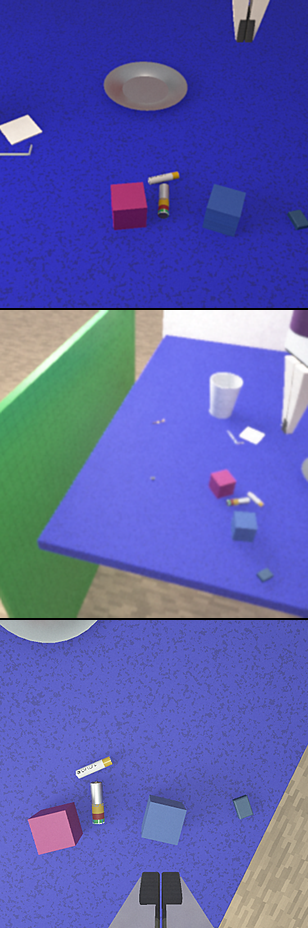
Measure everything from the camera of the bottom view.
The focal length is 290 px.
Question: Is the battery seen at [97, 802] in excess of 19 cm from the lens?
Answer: Yes.

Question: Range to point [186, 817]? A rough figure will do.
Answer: 14 in.

